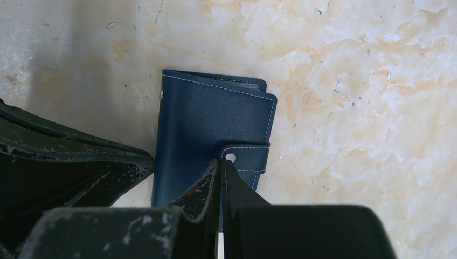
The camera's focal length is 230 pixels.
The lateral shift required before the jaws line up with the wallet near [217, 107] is 0.1 inches to the left.
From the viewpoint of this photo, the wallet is 6.0 inches away.
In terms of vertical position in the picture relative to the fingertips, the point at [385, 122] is further up.
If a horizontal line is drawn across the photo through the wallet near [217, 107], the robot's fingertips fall below it.
